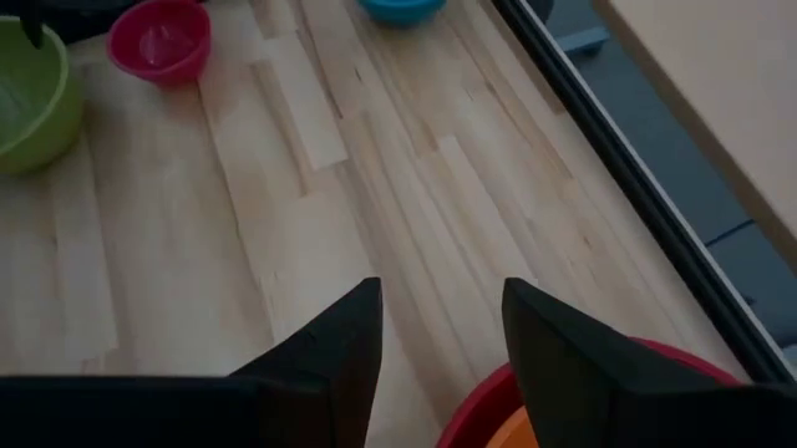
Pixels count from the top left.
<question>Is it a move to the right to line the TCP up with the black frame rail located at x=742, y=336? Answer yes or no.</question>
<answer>yes</answer>
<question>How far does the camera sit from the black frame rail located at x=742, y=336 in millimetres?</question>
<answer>359 millimeters</answer>
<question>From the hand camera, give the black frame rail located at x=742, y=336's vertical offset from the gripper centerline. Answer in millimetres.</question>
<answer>163 millimeters down</answer>
